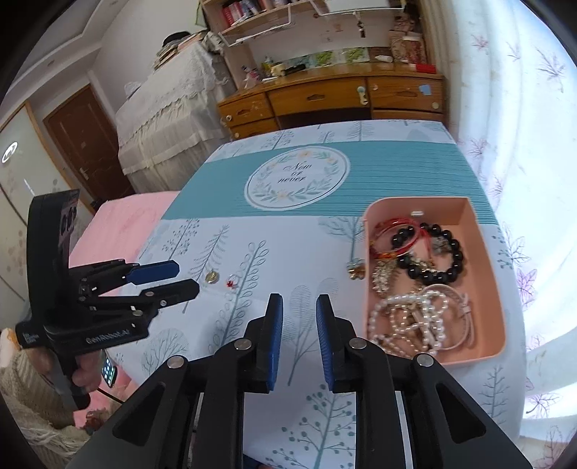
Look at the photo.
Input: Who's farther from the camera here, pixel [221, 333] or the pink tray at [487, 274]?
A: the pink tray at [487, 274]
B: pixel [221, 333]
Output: B
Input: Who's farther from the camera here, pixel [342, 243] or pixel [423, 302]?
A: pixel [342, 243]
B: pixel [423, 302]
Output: A
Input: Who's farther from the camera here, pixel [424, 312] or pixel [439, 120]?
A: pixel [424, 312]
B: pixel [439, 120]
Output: B
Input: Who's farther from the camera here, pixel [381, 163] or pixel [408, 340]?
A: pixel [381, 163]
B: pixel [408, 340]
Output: A
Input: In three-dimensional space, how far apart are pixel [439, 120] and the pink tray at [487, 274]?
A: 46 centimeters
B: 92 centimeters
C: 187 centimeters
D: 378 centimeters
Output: B
